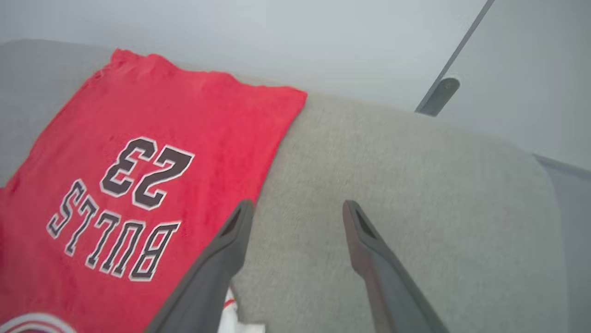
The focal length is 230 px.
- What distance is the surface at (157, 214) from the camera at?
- 26.3 cm
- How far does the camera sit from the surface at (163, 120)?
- 32.4 cm
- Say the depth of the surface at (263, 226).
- 26.1 cm
